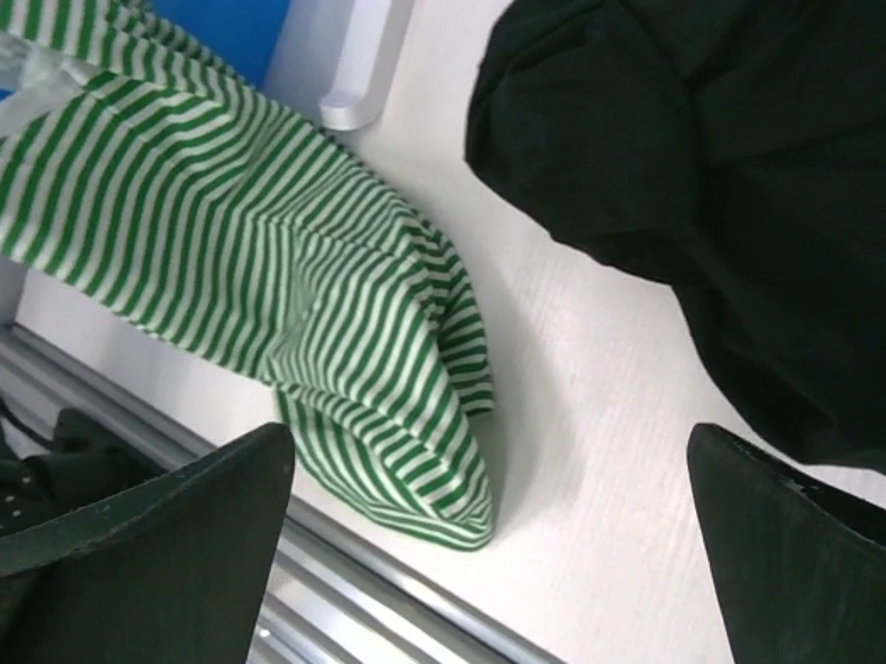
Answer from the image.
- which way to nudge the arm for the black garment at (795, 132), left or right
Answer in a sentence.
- In this image, the black garment at (795, 132) sits on the gripper's right.
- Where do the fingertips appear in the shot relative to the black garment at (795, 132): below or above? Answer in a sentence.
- The fingertips appear below the black garment at (795, 132) in the shot.
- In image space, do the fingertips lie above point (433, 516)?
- Yes.
